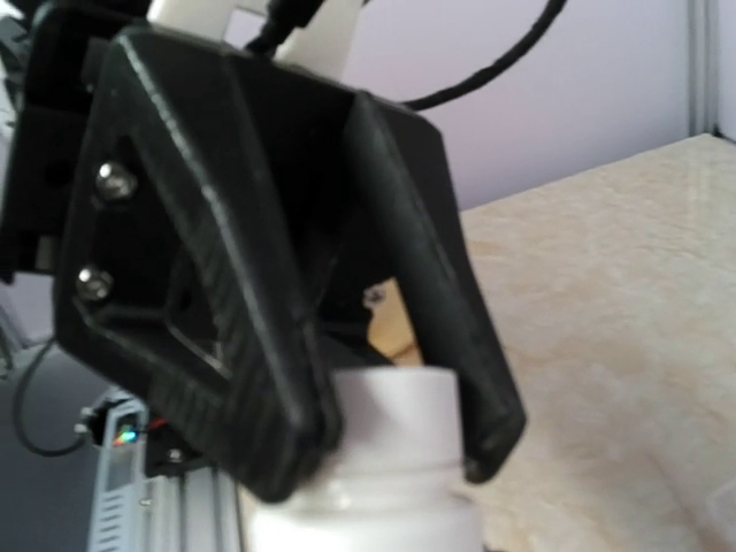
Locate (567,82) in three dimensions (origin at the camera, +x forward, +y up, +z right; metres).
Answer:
(0.732, 0.257, 0.272)

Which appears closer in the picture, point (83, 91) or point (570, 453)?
point (83, 91)

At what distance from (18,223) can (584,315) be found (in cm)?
49.4

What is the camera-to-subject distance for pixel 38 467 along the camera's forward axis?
0.518m

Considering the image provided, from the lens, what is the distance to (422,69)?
67.9 centimetres

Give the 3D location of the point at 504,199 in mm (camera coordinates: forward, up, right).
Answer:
(734, 98, 181)

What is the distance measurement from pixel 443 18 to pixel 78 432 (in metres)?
0.606

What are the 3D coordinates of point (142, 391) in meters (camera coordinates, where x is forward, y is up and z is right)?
(0.091, -0.019, -0.036)

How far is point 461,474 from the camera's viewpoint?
0.076 meters

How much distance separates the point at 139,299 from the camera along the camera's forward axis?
110 mm

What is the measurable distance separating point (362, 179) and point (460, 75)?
627mm

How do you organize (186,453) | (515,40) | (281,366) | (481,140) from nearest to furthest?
(281,366) < (186,453) < (515,40) < (481,140)

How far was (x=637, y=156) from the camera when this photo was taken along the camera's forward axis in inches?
29.51

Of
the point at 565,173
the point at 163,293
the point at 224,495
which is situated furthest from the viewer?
the point at 565,173

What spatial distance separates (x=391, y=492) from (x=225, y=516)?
0.409m

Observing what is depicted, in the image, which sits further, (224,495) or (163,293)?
(224,495)

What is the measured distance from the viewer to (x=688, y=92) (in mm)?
786

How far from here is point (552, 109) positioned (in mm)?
745

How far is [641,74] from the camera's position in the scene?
29.61 inches

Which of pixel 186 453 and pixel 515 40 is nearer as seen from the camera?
pixel 186 453

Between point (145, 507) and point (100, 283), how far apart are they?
41.6 cm

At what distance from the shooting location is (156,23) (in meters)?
0.119

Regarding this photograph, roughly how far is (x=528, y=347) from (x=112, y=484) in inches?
15.29
